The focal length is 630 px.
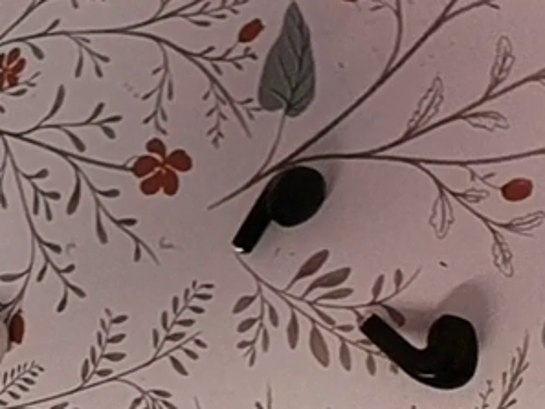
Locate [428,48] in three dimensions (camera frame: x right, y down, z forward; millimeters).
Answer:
(43, -41, 162)

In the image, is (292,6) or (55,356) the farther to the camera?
(55,356)

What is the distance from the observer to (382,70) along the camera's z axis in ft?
0.545

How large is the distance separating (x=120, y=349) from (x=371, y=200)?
9.1 cm

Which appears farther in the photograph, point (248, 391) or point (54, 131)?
point (54, 131)

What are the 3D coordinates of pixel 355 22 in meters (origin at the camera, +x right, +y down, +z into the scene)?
(0.024, -0.050, 0.169)

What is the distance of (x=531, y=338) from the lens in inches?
5.94

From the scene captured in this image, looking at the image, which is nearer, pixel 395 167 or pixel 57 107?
pixel 395 167

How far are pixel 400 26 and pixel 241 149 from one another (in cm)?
5.7

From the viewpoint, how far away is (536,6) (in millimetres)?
153

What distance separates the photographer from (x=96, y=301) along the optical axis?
0.634ft

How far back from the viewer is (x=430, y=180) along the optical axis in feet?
0.530

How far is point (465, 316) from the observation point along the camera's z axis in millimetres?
157

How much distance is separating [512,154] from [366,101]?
42mm

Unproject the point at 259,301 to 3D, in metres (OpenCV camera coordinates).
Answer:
(-0.003, 0.027, 0.175)

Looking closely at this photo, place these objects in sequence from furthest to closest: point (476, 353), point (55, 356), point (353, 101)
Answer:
point (55, 356) → point (353, 101) → point (476, 353)

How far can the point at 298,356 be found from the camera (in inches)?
6.74

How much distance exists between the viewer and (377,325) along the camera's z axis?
15.8 cm

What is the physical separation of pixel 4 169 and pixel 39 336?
61mm

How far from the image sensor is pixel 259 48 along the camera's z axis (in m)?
0.178

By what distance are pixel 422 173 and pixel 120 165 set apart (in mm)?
93

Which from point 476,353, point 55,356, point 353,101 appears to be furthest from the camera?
point 55,356

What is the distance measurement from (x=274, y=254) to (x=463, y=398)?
66 millimetres
